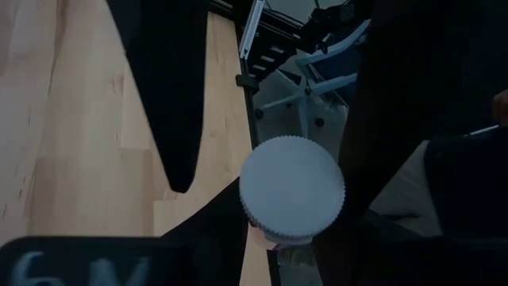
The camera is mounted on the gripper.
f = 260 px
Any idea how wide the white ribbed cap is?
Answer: Something like 2.8 cm.
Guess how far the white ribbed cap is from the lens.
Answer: Around 7.0 cm.
